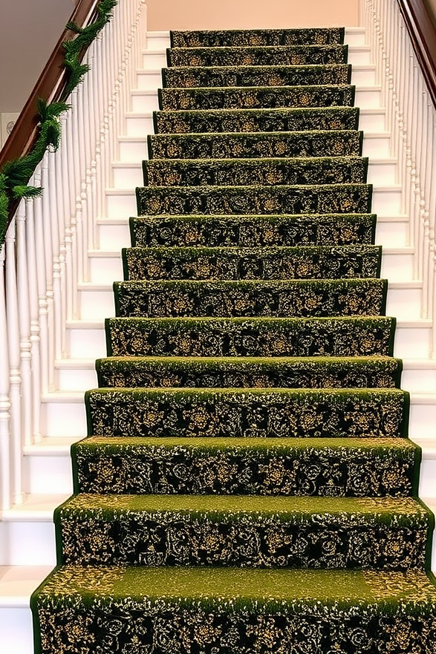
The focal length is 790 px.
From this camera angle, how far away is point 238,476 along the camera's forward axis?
7.47 ft

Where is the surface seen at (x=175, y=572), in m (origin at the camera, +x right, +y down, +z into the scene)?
(-0.11, 0.65, 2.05)

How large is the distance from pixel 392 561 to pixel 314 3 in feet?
15.8

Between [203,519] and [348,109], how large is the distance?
236 centimetres

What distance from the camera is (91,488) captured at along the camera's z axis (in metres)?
2.33

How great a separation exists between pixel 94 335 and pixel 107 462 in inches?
25.8

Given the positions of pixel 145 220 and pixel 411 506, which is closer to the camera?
pixel 411 506

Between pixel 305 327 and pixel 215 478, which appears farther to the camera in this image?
pixel 305 327

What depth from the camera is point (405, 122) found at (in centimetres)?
330

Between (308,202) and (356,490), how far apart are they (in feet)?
4.79

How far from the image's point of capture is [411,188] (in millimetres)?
3122

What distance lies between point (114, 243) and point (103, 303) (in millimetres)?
376

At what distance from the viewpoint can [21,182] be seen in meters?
2.19

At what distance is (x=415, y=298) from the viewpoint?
2.90 metres

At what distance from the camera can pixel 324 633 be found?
186 centimetres

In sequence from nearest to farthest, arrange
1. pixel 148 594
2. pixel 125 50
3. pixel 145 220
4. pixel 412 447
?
pixel 148 594 → pixel 412 447 → pixel 145 220 → pixel 125 50

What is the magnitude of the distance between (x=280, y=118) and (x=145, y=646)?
266 cm

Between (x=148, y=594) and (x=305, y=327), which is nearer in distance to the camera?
(x=148, y=594)

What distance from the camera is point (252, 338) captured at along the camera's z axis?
2767mm

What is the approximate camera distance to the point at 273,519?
2.07 metres

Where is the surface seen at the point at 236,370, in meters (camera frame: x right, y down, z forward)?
(0.06, 0.14, 2.57)

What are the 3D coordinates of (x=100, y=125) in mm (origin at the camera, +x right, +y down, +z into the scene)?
(-492, -841, 3451)

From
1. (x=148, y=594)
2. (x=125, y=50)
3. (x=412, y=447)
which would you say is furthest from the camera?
(x=125, y=50)
